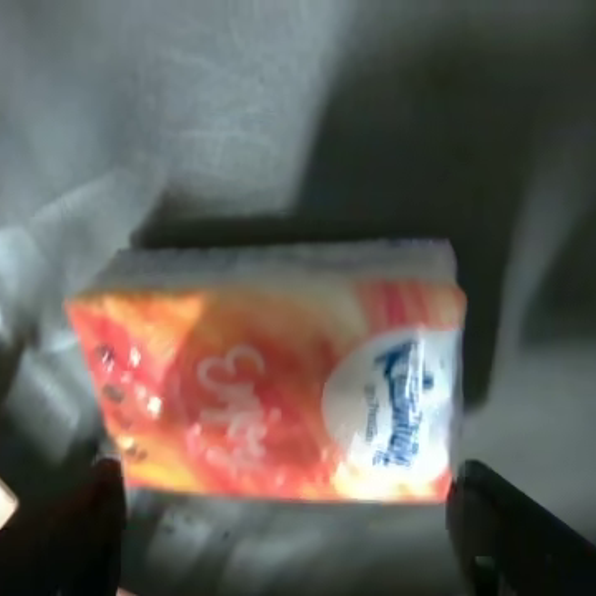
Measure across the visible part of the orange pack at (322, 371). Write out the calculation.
True span ≈ 6.4 cm
Edge pixels: (90, 371), (456, 371)
Span in the image = 456 − 90 = 366 px
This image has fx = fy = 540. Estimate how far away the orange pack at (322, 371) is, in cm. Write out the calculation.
Depth = focal length × true span / span in the image = 540 × 6.4 / 366 = 9.4 cm
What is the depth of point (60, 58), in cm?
10.8
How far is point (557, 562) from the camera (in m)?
0.061
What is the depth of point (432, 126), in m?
0.103
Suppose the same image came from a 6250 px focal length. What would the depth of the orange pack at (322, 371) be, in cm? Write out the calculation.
Depth = focal length × true span / span in the image = 6250 × 6.4 / 366 = 109.3 cm
